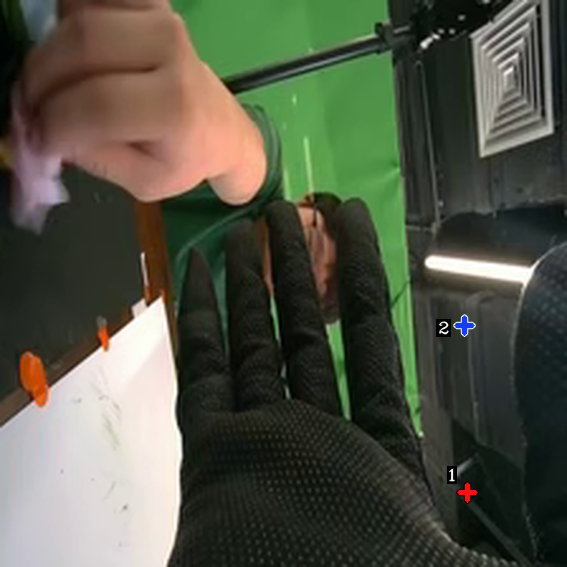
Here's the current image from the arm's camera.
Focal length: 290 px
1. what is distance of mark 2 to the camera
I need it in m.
2.27 meters.
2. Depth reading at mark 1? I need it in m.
2.28 meters.
